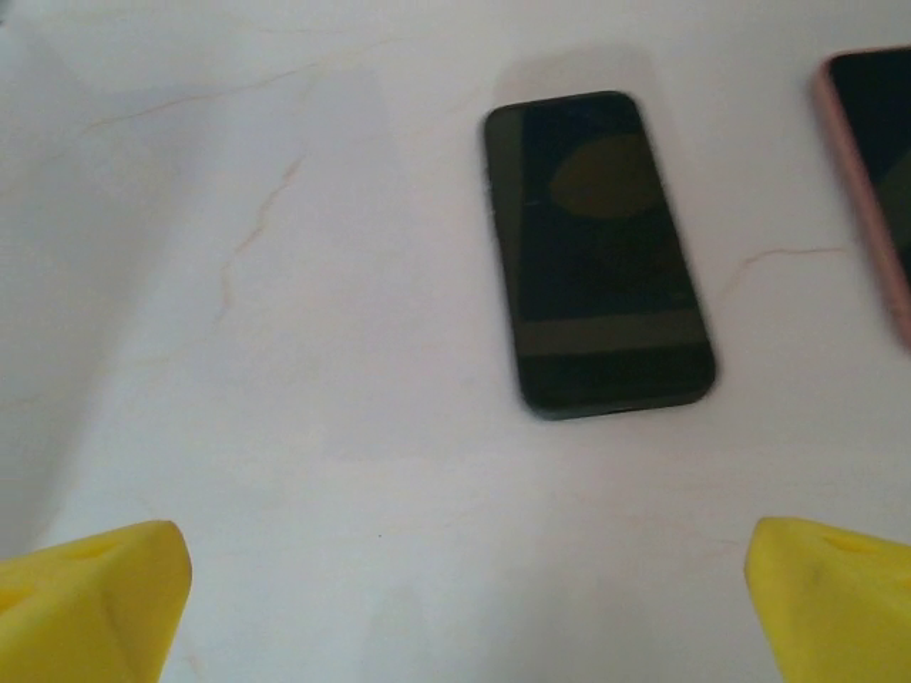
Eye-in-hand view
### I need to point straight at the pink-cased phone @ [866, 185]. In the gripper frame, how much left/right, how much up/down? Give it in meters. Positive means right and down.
(0.16, -0.03)

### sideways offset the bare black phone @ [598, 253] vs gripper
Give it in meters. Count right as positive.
0.05

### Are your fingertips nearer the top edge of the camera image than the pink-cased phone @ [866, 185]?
no

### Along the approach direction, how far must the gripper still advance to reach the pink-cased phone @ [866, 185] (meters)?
0.16

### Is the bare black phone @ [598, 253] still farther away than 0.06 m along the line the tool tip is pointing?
yes

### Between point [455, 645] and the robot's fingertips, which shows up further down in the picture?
point [455, 645]

